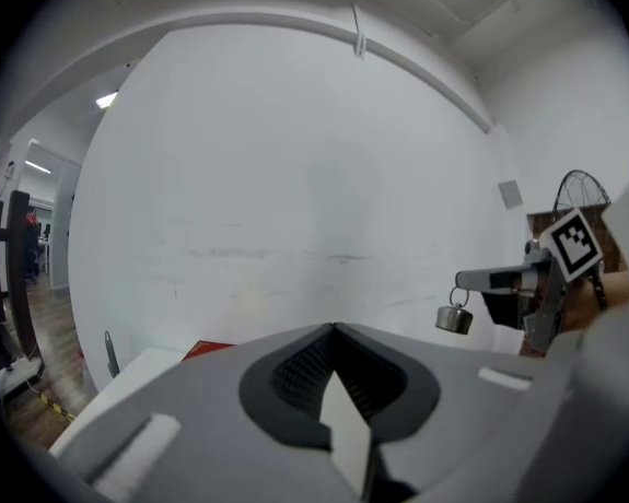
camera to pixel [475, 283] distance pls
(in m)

Estimated at 0.14 meters.

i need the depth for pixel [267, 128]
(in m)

About 0.39 meters from the camera.

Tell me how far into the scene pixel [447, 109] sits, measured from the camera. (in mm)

Somewhere near 608 millimeters.

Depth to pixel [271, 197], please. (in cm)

Approximately 40 centimeters.

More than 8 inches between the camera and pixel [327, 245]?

Yes

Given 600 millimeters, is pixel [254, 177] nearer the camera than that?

Yes

